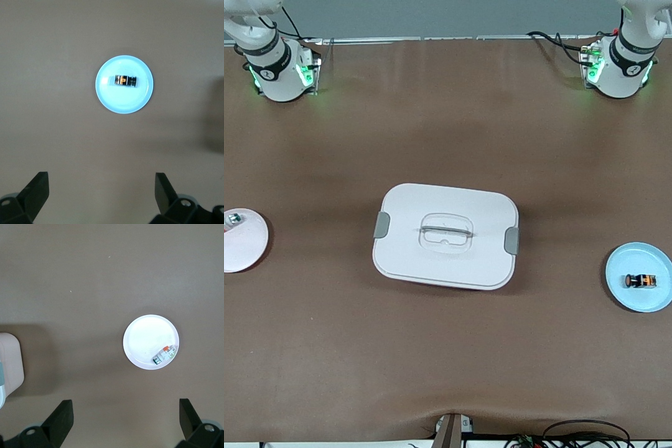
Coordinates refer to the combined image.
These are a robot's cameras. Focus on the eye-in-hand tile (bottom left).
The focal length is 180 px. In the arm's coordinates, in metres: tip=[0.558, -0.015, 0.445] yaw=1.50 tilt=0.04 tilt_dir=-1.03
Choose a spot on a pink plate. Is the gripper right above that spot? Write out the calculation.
Pink plate: pixel (144, 336)
Going straight down, the gripper lands at: (138, 336)
Gap right in the image ≈ 0.022 m
Gap up in the image ≈ -0.002 m
Image right, in the arm's axes = (cos(yaw), sin(yaw)) = (cos(1.50), sin(1.50)) = (0.071, 0.997)
Image up, in the arm's axes = (-sin(yaw), cos(yaw)) = (-0.997, 0.071)
Move = gap right × image right + gap up × image up = 0.022 × (0.071, 0.997) + (-0.002) × (-0.997, 0.071) = (0.004, 0.022) m
Target = tip + move = (0.558, -0.015) + (0.004, 0.022) = (0.562, 0.007) m
Length of the move = √(0.004² + 0.022²) = 0.022 m
Lined up (within 0.02 m)? 0.022 ≥ 0.02, so no
